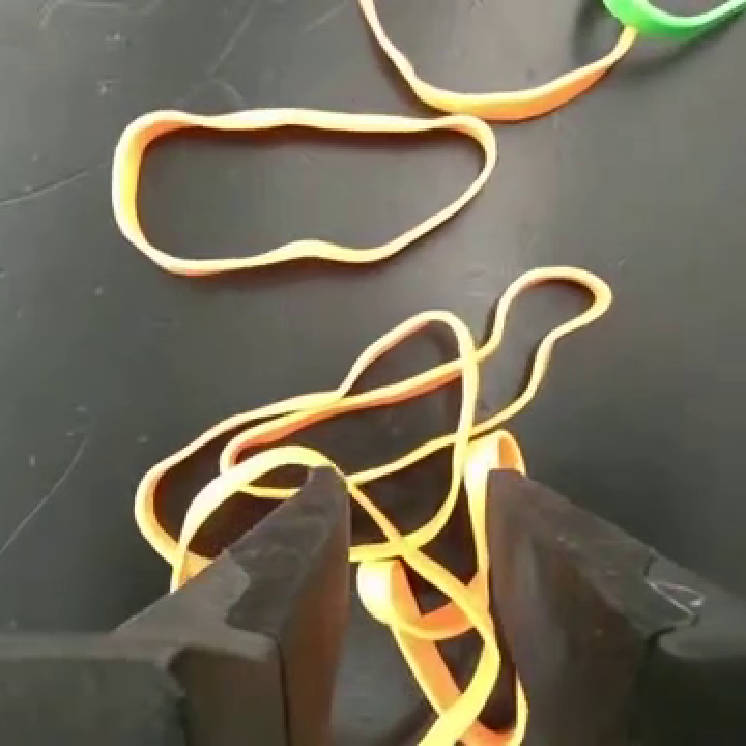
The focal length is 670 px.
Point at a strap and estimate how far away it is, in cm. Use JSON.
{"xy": [257, 121], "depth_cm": 13.2}
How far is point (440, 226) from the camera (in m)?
0.132
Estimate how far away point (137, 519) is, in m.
0.130
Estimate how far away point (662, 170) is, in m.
0.133
